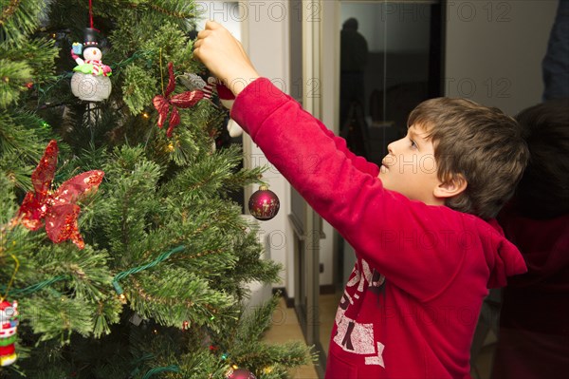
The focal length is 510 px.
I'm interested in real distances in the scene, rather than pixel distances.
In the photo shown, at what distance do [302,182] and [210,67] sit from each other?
0.23m

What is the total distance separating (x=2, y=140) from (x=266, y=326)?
2.01ft

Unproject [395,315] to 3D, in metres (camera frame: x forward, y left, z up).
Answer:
(0.90, -0.20, -0.22)

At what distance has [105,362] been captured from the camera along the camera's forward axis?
96 centimetres

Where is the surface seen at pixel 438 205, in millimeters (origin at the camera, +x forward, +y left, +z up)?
(922, -276, -29)

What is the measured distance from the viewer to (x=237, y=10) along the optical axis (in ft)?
8.43

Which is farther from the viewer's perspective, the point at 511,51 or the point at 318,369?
the point at 318,369

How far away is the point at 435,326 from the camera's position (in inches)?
35.0

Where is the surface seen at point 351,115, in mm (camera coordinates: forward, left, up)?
(1883, -245, 271)

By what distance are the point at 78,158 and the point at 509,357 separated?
1216mm

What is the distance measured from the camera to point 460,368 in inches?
36.8

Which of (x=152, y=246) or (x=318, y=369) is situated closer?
(x=152, y=246)

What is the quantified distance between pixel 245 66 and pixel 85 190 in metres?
0.30

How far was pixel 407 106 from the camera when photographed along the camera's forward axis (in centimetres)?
146

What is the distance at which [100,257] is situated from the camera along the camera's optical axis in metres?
0.63

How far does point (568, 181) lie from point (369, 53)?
32.3 inches

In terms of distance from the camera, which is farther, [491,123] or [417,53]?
[417,53]

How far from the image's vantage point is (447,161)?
90cm

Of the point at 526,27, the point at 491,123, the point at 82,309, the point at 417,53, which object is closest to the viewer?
the point at 82,309

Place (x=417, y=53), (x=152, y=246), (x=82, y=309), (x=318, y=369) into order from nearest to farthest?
(x=82, y=309) < (x=152, y=246) < (x=417, y=53) < (x=318, y=369)

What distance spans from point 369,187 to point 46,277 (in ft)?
1.45

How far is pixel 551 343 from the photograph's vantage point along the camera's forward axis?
1249 mm

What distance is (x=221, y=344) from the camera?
39.9 inches
